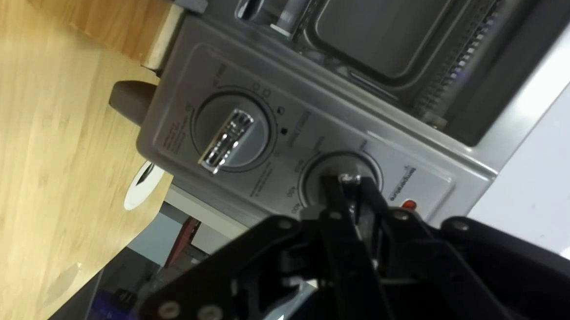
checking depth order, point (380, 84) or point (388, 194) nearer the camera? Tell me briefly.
Depth-wise, of point (380, 84) and point (388, 194), the nearer is point (388, 194).
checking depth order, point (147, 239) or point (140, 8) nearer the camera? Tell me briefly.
Depth-wise, of point (147, 239) and point (140, 8), the nearer is point (140, 8).
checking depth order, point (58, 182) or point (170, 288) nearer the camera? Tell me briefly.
Depth-wise, of point (58, 182) and point (170, 288), the nearer is point (170, 288).
